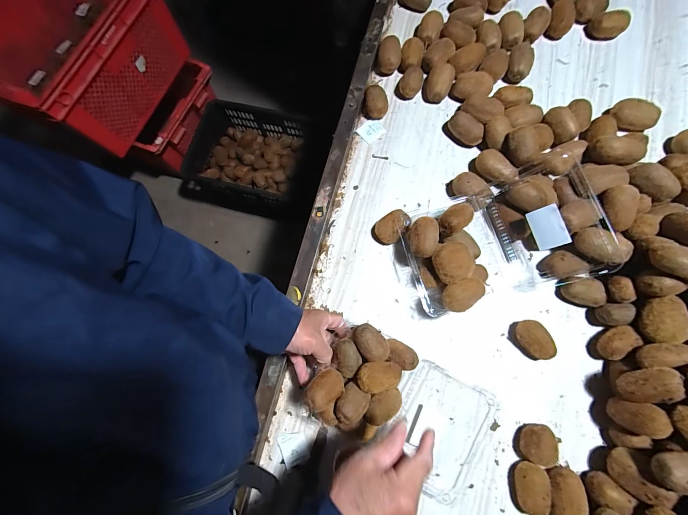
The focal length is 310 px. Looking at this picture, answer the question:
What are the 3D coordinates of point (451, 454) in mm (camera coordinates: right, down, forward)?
(161, 294, 456)

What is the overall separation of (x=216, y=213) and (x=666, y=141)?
1525 mm

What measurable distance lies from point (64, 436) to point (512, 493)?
0.533 m

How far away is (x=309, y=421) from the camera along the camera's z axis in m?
0.475

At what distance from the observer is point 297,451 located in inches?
18.32

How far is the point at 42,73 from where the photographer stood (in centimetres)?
120.0

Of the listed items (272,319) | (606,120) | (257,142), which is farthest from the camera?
(257,142)

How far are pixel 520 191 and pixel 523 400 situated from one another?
322mm

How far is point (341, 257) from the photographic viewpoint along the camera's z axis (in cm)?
52.9

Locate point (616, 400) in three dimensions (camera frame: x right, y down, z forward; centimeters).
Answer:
(38.3, 20.2, 43.0)

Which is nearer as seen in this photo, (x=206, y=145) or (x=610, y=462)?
(x=610, y=462)

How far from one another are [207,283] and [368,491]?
27.4cm

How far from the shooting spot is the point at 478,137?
21.65 inches

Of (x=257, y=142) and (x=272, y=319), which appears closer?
(x=272, y=319)

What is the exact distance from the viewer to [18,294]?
0.167 meters

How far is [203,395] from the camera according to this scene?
0.858ft

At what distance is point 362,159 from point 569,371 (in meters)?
0.491

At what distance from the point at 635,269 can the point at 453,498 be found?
16.98 inches

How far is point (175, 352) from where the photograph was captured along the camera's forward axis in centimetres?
25.0

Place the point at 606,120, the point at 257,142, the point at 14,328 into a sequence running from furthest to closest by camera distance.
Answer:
the point at 257,142 > the point at 606,120 > the point at 14,328

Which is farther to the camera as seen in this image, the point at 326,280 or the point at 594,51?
the point at 594,51

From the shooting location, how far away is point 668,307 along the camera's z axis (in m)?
0.428

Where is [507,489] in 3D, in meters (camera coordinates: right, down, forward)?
(0.236, 0.335, 0.441)
